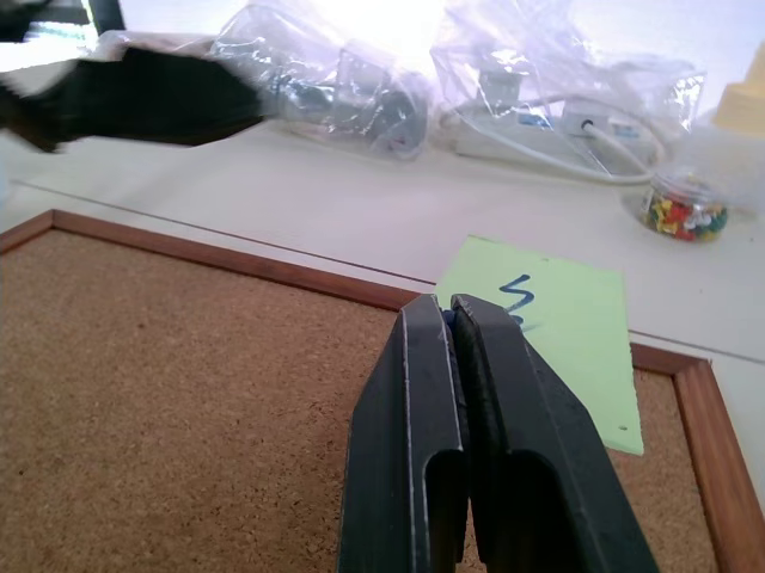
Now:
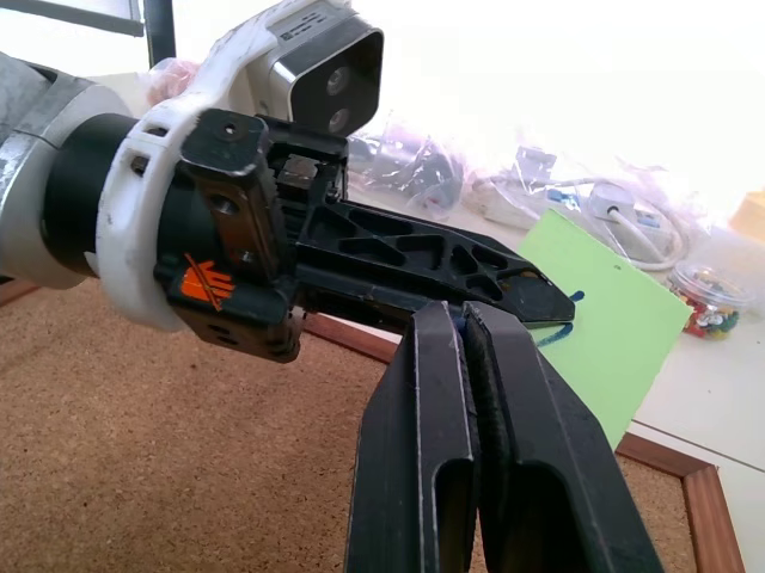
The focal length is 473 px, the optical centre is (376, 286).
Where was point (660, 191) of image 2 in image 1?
[635, 96]
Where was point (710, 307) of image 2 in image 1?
[697, 207]
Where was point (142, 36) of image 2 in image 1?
[89, 23]
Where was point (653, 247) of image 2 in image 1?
[634, 159]
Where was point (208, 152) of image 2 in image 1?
moved
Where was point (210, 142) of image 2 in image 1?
moved
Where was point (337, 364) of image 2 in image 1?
[297, 307]
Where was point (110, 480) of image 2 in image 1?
[49, 446]
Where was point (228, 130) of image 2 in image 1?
moved
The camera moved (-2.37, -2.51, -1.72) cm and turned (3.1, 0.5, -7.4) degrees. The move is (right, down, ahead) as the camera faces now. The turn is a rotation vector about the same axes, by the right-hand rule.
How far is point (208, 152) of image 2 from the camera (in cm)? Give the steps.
Match in image 1: it moved, so can't triangulate
Depth ≈ 9.2 cm
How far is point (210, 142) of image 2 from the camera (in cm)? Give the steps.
Match in image 1: it moved, so can't triangulate
Depth ≈ 9.3 cm
